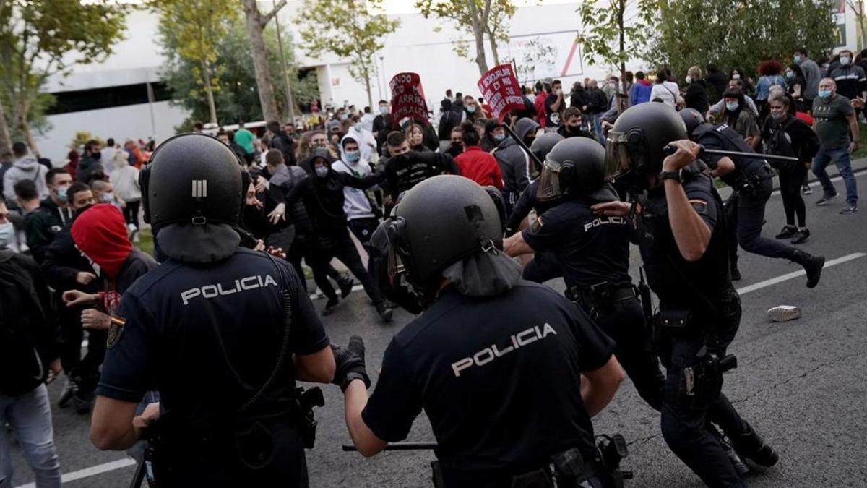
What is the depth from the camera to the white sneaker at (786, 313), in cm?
666.8
